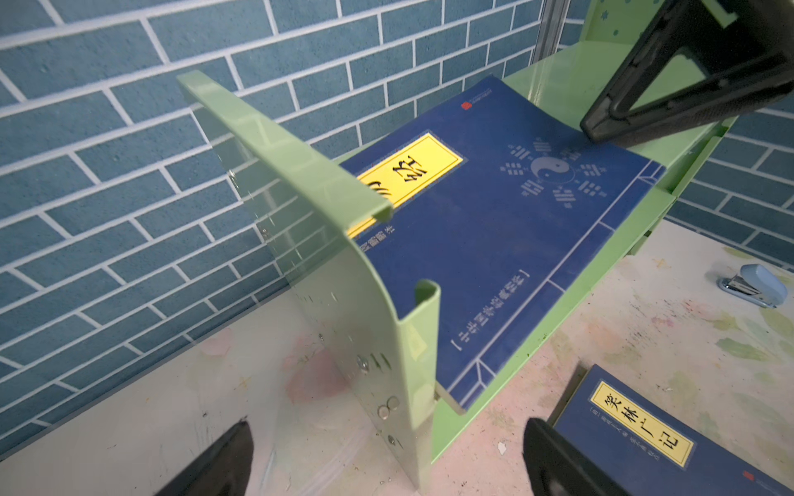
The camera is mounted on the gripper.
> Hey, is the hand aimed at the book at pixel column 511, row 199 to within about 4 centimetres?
no
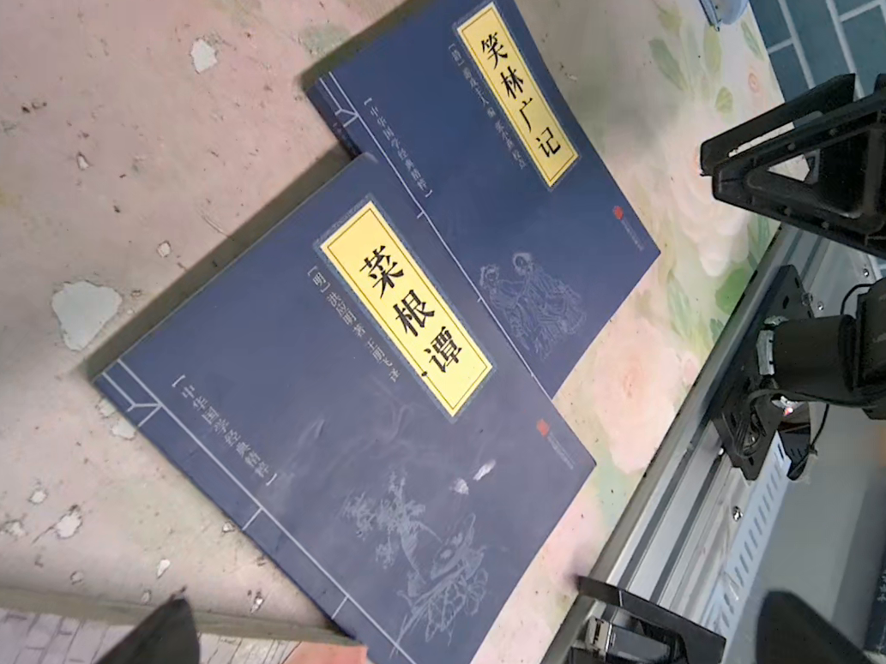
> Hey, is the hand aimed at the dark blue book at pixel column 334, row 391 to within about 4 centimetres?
no
